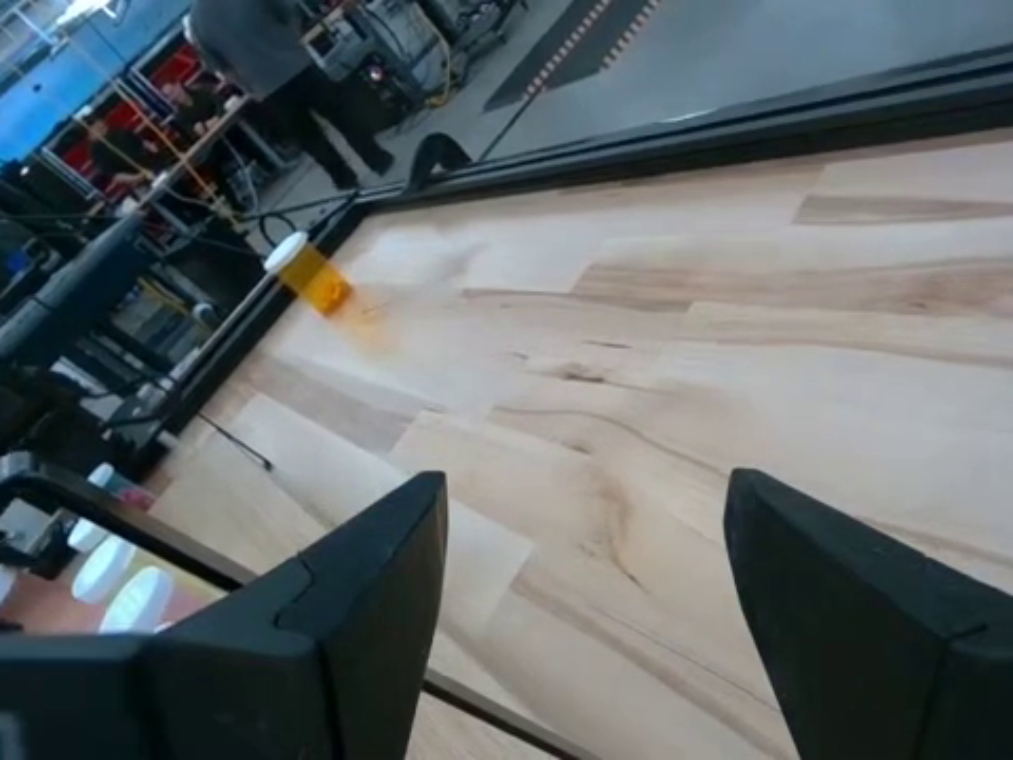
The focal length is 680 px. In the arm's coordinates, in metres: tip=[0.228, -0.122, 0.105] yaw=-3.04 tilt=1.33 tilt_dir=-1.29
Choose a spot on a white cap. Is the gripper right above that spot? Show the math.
White cap: pixel (134, 613)
Going straight down, the gripper lands at: (854, 758)
Error right in the picture ≈ -0.213 m
Error up in the picture ≈ 0.075 m
Picture right, in the arm's axes = (cos(yaw), sin(yaw)) = (cos(-3.04), sin(-3.04)) = (-0.995, -0.101)
Picture up, in the arm's axes = (-sin(yaw), cos(yaw)) = (0.101, -0.995)
Move = error right · picture right + error up · picture up = -0.213 · (-0.995, -0.101) + 0.075 · (0.101, -0.995) = (0.220, -0.053) m
Goal = tip + move = (0.228, -0.122) + (0.220, -0.053) = (0.448, -0.175) m
Length of the move = √(0.220² + (-0.053)²) = 0.226 m
Lined up (within 0.02 m)? 0.226 ≥ 0.02, so no
